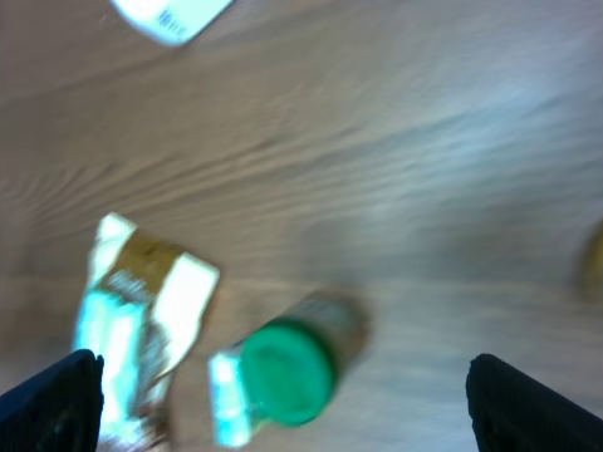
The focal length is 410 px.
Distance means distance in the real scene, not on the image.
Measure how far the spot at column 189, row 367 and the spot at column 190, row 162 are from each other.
0.199 m.
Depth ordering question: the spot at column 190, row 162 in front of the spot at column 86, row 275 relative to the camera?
Yes.
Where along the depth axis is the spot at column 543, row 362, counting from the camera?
0.271 m.
